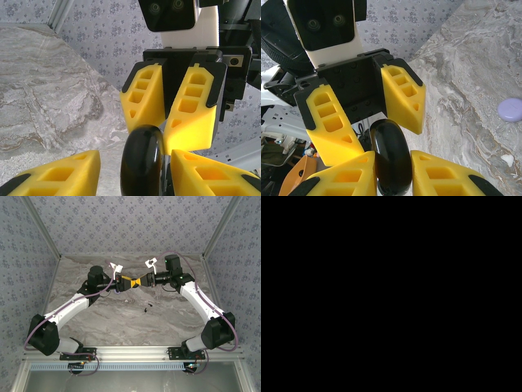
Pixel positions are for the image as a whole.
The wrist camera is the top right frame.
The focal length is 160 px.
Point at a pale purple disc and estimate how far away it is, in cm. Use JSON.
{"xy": [511, 109], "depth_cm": 30.8}
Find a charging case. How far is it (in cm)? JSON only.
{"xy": [391, 159], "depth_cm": 8.2}
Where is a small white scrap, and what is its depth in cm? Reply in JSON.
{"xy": [507, 159], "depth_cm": 29.0}
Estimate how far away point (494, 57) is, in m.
0.412
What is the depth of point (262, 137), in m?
2.605
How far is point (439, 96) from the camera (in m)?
0.481
